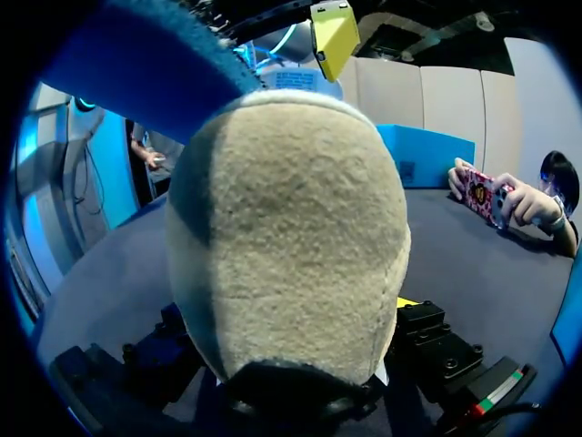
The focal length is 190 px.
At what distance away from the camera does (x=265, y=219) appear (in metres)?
0.044

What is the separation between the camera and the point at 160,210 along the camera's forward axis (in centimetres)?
34.8

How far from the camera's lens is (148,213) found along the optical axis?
338mm

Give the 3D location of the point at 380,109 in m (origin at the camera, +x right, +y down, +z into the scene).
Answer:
(0.864, -1.284, 1.754)

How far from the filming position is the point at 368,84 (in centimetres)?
164.6

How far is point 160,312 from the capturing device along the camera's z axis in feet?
0.379

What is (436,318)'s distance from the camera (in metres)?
0.061

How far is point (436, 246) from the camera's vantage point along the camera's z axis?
0.598ft

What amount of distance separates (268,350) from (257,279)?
2.0 cm

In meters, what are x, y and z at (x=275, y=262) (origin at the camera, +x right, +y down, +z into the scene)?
(-0.007, 0.009, 0.044)

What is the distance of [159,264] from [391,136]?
0.466 metres

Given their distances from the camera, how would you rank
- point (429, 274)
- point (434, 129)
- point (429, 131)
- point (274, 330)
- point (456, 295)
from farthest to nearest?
1. point (434, 129)
2. point (429, 131)
3. point (429, 274)
4. point (456, 295)
5. point (274, 330)

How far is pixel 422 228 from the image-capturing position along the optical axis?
0.722 feet

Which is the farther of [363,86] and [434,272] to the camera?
[363,86]

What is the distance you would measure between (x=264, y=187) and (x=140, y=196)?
3.017 m

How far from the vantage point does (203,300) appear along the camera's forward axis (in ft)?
0.149

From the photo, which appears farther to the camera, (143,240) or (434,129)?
(434,129)

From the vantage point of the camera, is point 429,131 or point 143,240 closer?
point 143,240

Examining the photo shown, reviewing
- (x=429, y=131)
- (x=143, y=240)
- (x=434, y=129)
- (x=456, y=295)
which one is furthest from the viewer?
(x=434, y=129)

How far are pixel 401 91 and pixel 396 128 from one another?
207.6cm

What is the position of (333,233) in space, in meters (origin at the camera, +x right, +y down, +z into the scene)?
(0.007, 0.002, 0.046)

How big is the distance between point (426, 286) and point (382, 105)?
2.256 meters

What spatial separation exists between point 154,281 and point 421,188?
515 mm
